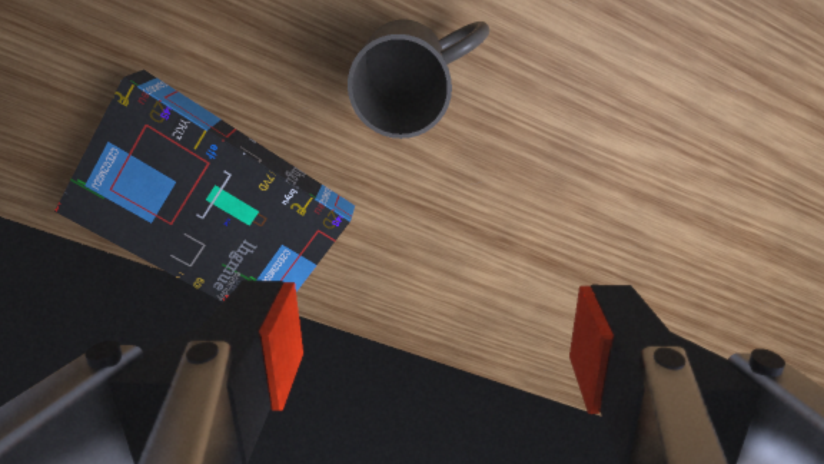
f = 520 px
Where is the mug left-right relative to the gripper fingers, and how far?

26mm to the left.

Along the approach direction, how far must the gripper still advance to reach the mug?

344mm.

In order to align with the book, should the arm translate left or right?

Left.

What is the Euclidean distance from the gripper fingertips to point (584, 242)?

420mm.

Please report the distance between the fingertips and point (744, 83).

443mm.

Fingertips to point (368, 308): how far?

434mm.

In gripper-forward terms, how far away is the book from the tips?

312mm.

